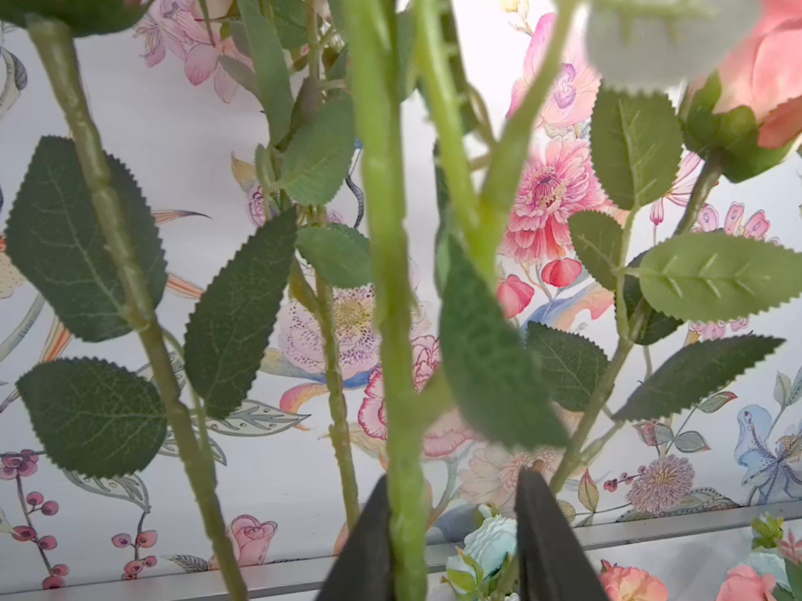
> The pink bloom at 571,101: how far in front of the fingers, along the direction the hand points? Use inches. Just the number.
12.5
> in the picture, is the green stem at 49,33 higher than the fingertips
yes
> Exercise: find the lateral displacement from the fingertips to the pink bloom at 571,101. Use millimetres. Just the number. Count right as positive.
88
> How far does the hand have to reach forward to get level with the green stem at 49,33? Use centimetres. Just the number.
4.9
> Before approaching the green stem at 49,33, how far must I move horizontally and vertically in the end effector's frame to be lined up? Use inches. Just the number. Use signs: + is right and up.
(-3.6, 3.2)
